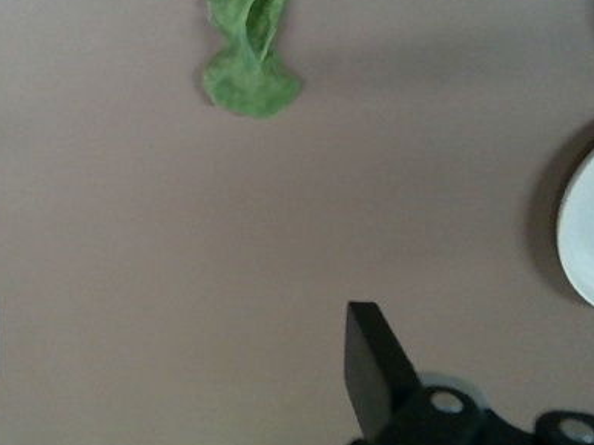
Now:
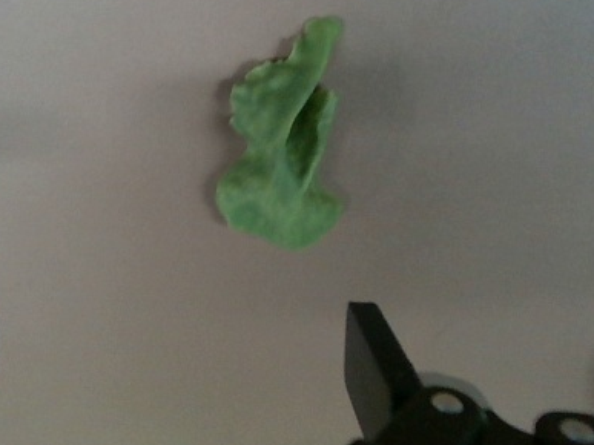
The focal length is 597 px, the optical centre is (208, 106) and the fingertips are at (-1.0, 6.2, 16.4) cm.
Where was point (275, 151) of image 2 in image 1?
[238, 30]
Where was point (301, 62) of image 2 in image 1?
out of view
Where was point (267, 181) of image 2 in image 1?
[235, 57]
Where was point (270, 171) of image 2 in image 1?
[237, 48]
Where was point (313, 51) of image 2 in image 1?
out of view
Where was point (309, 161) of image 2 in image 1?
[265, 39]
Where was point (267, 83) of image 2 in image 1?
out of view
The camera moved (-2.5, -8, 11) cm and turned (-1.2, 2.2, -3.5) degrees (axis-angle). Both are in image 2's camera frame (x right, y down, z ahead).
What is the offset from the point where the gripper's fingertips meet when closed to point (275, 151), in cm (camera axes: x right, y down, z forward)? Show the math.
Same point in image 1: (238, 30)
Lens distortion: small
Without the rotation = (238, 30) rotated by (1.2, -2.2, 3.5) degrees = (220, 19)
Parallax in y = 19 - 151 = -132 px
Pixels from centre = 19 - 106 = -87 px
Depth = (focal length × move down - pixels from centre × move ahead) / parallax = (597 × (-8) - (-87) × 11) / (-132) = (-4776 - (-957)) / (-132) = -3819 / (-132) = 28.9 cm
Right of the camera = (x - centre x) × depth / focal length = (275 - 208) × 28.9 / 597 = 3.2 cm
Down from the camera = (y - centre y) × depth / focal length = (151 - 106) × 28.9 / 597 = 2.2 cm
From the fingertips = (right, down, depth) - fingertips = (3.2, 2.2, 28.9) - (-1.0, 6.2, 16.4) = (4.2, -4.0, 12.5) cm
Would the fingertips close on that exact spot? no
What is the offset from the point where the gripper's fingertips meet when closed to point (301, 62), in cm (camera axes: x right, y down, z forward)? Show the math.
Same point in image 1: out of view, so can't triangulate
Depth by eye ≈ 30.6 cm
Right of the camera = (x - centre x) × depth / focal length = (301 - 208) × 30.6 / 597 = 4.8 cm
Down from the camera = (y - centre y) × depth / focal length = (62 - 106) × 30.6 / 597 = -2.3 cm
From the fingertips = (right, down, depth) - fingertips = (4.8, -2.3, 30.6) - (-1.0, 6.2, 16.4) = (5.8, -8.5, 14.2) cm
Would the fingertips close on that exact spot? no
